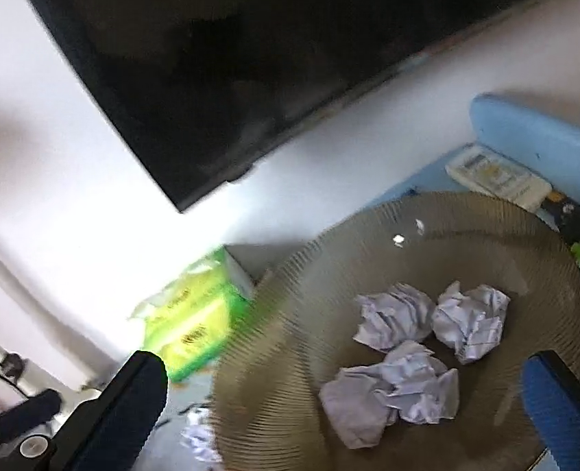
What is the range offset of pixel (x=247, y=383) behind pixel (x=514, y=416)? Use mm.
106 mm
